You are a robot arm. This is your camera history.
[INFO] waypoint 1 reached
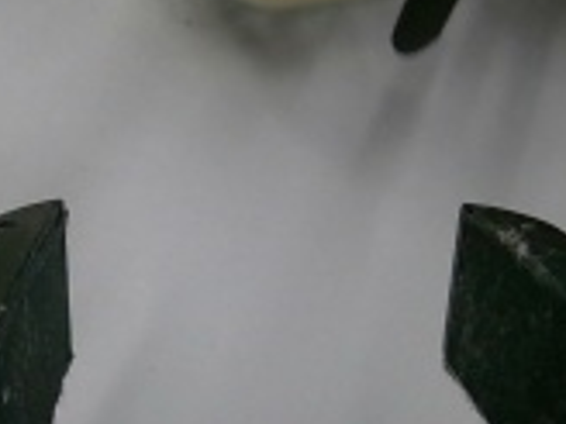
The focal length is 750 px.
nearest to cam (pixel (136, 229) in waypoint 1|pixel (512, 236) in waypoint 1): Pixel (512, 236) in waypoint 1
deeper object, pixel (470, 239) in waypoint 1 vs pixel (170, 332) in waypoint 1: Pixel (170, 332) in waypoint 1
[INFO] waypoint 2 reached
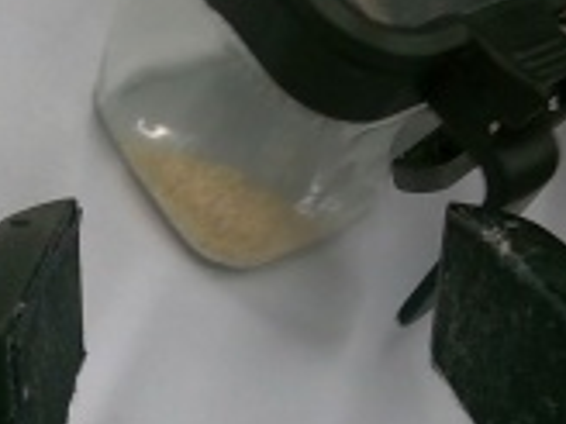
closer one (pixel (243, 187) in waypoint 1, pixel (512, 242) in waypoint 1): Pixel (512, 242) in waypoint 1
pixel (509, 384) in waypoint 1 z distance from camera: 93 mm
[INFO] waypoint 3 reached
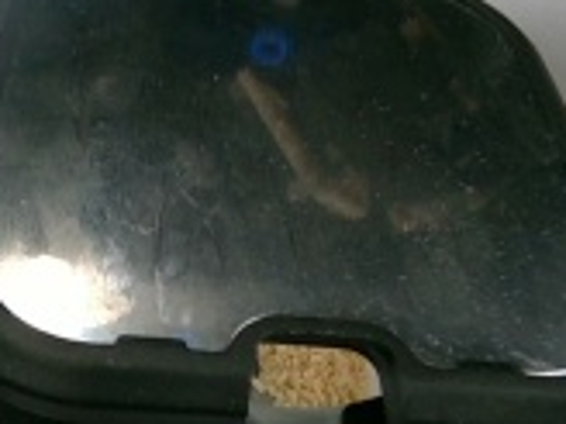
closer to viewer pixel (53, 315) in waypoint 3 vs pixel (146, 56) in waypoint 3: Pixel (53, 315) in waypoint 3
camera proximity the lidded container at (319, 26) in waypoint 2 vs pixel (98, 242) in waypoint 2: The lidded container at (319, 26) in waypoint 2
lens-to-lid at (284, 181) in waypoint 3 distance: 78 mm
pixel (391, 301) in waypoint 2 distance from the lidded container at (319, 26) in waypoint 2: 103 mm
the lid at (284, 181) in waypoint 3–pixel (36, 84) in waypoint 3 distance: 29 mm
